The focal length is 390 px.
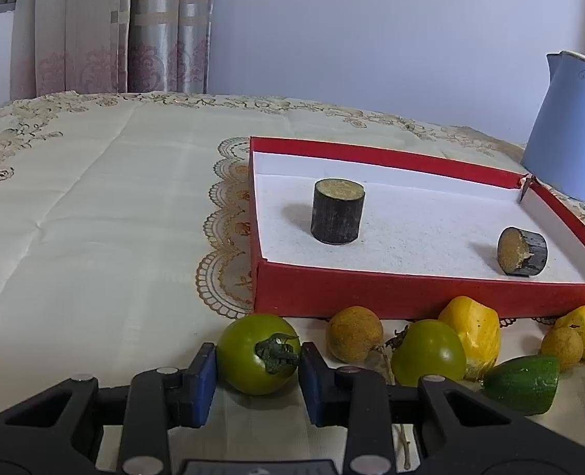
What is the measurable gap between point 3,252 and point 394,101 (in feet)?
3.764

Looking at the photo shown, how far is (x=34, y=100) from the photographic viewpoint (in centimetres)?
50.3

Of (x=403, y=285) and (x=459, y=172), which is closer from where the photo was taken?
(x=403, y=285)

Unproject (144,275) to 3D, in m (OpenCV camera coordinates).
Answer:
(-0.083, 0.021, 0.208)

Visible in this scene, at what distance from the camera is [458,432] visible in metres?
0.066

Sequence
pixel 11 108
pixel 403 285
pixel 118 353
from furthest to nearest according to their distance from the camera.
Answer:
pixel 11 108 → pixel 403 285 → pixel 118 353

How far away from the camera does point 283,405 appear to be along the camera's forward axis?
15.2 cm

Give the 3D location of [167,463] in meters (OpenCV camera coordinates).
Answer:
(-0.022, 0.040, 0.058)

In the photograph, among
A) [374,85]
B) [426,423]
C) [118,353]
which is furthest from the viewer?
[374,85]

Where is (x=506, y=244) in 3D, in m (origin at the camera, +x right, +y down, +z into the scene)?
(0.166, 0.003, 0.267)

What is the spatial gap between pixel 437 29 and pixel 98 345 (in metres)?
1.190

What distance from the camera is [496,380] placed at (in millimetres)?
159

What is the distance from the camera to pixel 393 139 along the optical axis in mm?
517

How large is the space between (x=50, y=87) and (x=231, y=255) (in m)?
0.728

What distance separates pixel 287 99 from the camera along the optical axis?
616 millimetres

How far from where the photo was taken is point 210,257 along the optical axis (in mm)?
232

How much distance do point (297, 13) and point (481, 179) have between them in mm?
975

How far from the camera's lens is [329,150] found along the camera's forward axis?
34.5 cm

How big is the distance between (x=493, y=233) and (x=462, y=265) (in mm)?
82

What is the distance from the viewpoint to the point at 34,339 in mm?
153

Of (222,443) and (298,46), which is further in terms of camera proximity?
(298,46)

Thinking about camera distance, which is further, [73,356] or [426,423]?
[73,356]

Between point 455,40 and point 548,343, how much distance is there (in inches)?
42.52
